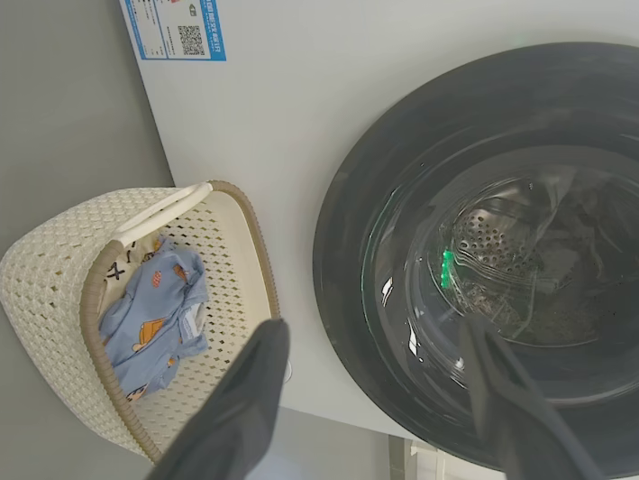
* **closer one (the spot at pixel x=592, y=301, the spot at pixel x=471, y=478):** the spot at pixel x=592, y=301
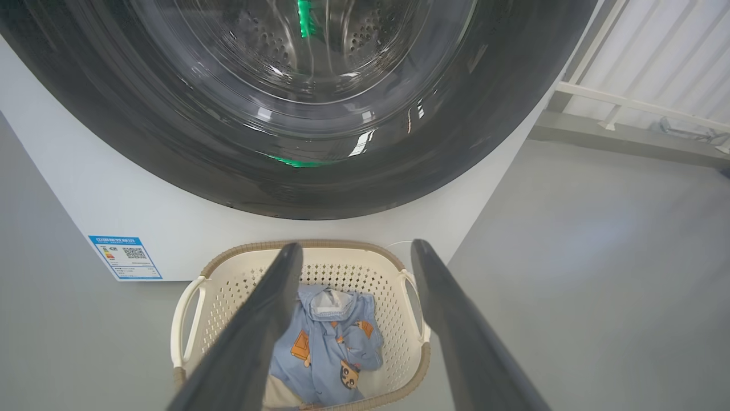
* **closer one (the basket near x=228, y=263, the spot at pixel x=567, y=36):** the spot at pixel x=567, y=36
